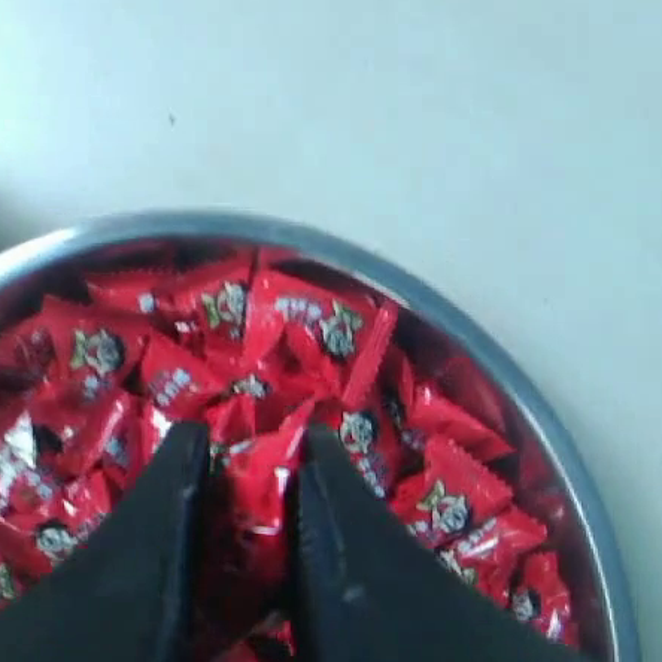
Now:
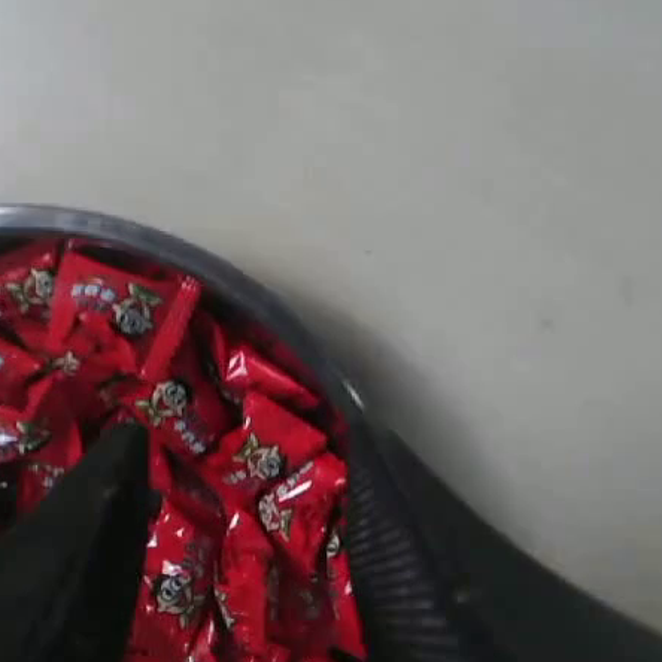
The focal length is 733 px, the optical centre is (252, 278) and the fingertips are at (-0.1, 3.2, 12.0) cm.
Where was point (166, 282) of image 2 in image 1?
[365, 305]
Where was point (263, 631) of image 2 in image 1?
out of view
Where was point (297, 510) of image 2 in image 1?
[480, 570]
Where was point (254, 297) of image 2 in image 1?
[458, 327]
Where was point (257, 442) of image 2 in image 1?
[443, 489]
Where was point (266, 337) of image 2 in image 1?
[461, 373]
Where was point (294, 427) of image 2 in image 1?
[480, 477]
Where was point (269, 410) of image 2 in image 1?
[455, 456]
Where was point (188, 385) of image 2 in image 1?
[375, 420]
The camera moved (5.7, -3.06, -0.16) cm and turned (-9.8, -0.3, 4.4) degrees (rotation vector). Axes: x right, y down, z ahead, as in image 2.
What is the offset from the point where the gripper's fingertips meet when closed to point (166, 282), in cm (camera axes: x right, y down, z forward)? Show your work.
Same point in image 1: (365, 305)
Lens distortion: small
Corrected for the turn = (365, 305) rotated by (9.8, 0.3, -4.4) degrees = (367, 170)
Parallax in x = 367 - 166 = 201 px
Pixels from centre = 367 - 252 = 115 px
Depth = (focal length * move right - pixels from centre * move ahead) / parallax = (733 * 5.7 - 115 * (-0.16)) / 201 = (4178.1 - (-18.4)) / 201 = 4196.5 / 201 = 20.9 cm
Right of the camera = (x - centre x) * depth / focal length = (166 - 252) * 20.9 / 733 = -2.5 cm
Down from the camera = (y - centre y) * depth / focal length = (282 - 278) * 20.9 / 733 = 0.1 cm
From the fingertips = (right, down, depth) - fingertips = (-2.5, 0.1, 20.9) - (-0.1, 3.2, 12.0) = (-2.4, -3.1, 8.9) cm
Between the fingers? no
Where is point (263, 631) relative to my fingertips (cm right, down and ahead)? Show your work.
Same point in image 1: out of view, so can't triangulate
Estimated depth ≈ 21.4 cm
Right of the camera = (x - centre x) * depth / focal length = (263 - 252) * 21.4 / 733 = 0.3 cm
Down from the camera = (y - centre y) * depth / focal length = (631 - 278) * 21.4 / 733 = 10.3 cm
From the fingertips = (right, down, depth) - fingertips = (0.3, 10.3, 21.4) - (-0.1, 3.2, 12.0) = (0.4, 7.1, 9.4) cm
Between the fingers? no
